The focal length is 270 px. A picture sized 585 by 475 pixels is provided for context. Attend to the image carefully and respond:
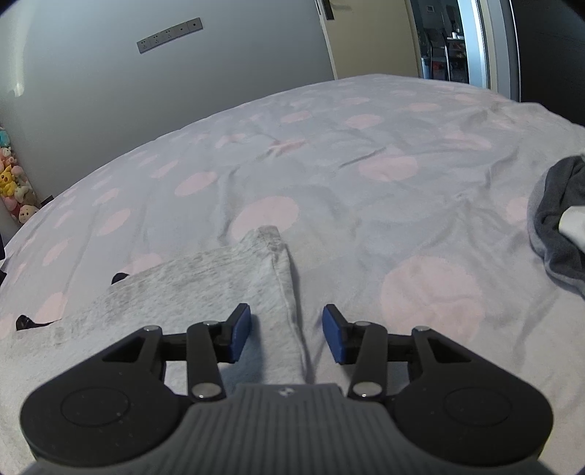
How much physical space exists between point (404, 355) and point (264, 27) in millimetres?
1876

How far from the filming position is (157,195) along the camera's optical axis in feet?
1.242

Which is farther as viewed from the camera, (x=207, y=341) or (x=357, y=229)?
(x=357, y=229)

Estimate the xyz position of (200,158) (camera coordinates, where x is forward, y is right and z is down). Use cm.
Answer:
(46.1, -15.9, -15.5)

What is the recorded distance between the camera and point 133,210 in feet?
1.194

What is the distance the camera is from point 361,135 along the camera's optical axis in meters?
0.363

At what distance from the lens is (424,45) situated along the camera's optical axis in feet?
8.491

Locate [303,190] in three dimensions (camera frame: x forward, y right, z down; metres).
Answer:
(0.275, 0.016, -0.054)

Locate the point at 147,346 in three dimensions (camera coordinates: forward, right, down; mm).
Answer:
(75, -45, 33)

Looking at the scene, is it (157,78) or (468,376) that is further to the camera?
(157,78)

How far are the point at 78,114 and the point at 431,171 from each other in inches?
78.27

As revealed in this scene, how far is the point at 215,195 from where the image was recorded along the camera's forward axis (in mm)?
318

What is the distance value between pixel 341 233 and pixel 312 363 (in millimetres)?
110

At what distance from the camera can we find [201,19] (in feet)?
3.926

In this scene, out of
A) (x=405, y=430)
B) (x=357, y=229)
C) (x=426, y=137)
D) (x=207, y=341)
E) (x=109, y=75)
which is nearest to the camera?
(x=405, y=430)

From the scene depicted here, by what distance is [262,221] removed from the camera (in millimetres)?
250

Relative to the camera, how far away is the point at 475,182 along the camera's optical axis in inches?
8.70

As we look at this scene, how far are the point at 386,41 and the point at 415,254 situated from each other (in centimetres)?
204.2

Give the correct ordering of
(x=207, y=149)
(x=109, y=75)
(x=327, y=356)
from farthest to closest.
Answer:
(x=109, y=75) → (x=207, y=149) → (x=327, y=356)

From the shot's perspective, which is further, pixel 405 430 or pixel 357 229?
pixel 357 229

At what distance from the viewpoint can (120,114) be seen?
1361 mm

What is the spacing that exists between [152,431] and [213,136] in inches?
24.65

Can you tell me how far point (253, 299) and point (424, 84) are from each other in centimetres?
79.8
